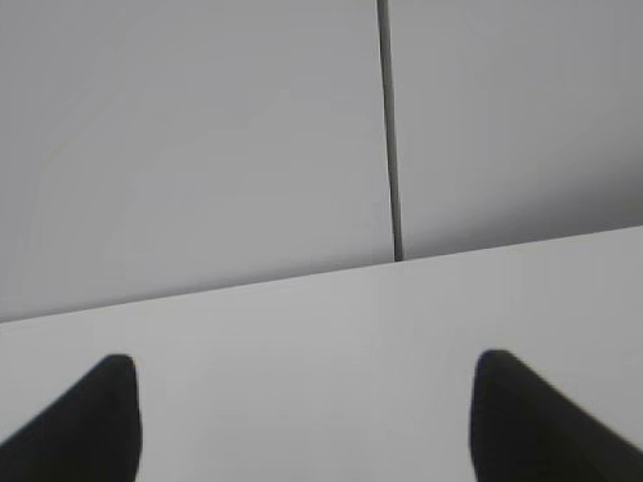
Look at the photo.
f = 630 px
Q: Could you check which is nearer to the camera, pixel column 253, row 286 or pixel column 418, row 402?
A: Pixel column 418, row 402.
Q: Could you check which is nearer to the camera, pixel column 567, row 276 or pixel column 460, row 393?
A: Pixel column 460, row 393.
Q: Tell me the distance from the viewpoint to pixel column 271, row 114.
A: 50.0 cm.
Q: How far is pixel column 454, row 17 from where the picture was taken?
A: 47.6 cm.
Q: Would pixel column 294, row 94 be more than 100 cm from the camera in this shot?
A: No.
